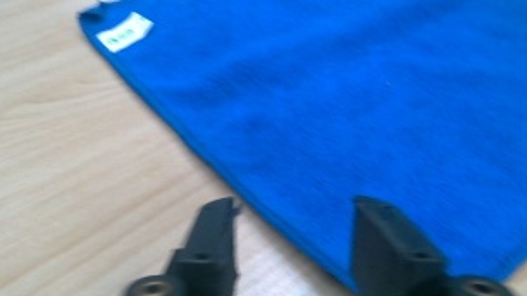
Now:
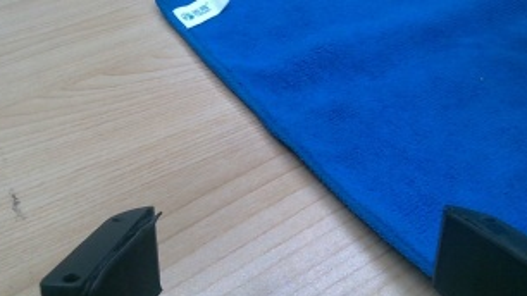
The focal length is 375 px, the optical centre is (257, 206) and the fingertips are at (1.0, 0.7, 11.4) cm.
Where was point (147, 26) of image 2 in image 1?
[73, 52]
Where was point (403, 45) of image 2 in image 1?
[315, 56]
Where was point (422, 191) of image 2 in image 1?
[330, 193]
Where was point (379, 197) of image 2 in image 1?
[290, 201]
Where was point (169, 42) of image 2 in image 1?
[95, 67]
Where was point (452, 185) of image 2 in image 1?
[357, 184]
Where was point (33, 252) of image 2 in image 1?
out of view
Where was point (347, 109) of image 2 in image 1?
[262, 120]
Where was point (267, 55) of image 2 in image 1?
[189, 74]
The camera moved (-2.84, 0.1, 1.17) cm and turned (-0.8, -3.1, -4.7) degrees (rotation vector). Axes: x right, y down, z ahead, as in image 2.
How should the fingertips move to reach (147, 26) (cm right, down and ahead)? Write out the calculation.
Same point in image 1: (73, 52)
Lens distortion: small
With the camera's turn undone = (73, 52) rotated by (0.8, 3.1, 4.7) degrees = (110, 36)
Parallax in x = 110 - 147 = -37 px
Pixels from centre = 110 - 257 = -147 px
Depth = (focal length * move right - pixels from centre * move ahead) / parallax = (375 * (-2.84) - (-147) * 1.17) / (-37) = (-1065 - (-171.99)) / (-37) = -893.01 / (-37) = 24.1 cm
Right of the camera = (x - centre x) * depth / focal length = (147 - 257) * 24.1 / 375 = -7.1 cm
Down from the camera = (y - centre y) * depth / focal length = (26 - 206) * 24.1 / 375 = -11.6 cm
From the fingertips = (right, down, depth) - fingertips = (-7.1, -11.6, 24.1) - (1.0, 0.7, 11.4) = (-8.1, -12.3, 12.7) cm
If I closed now, would that point be between the fingertips? no
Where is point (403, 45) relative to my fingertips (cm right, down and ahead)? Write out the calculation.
Same point in image 1: (315, 56)
Lens distortion: small
With the camera's turn undone = (315, 56) rotated by (0.8, 3.1, 4.7) degrees = (349, 54)
Parallax in x = 349 - 403 = -54 px
Pixels from centre = 349 - 257 = 92 px
Depth = (focal length * move right - pixels from centre * move ahead) / parallax = (375 * (-2.84) - 92 * 1.17) / (-54) = (-1065 - 107.64) / (-54) = -1172.64 / (-54) = 21.7 cm
Right of the camera: about 8.6 cm
Down from the camera: about -9.4 cm
From the fingertips = (right, down, depth) - fingertips = (8.6, -9.4, 21.7) - (1.0, 0.7, 11.4) = (7.6, -10.1, 10.3) cm
If I closed now, would that point be between the fingertips? no
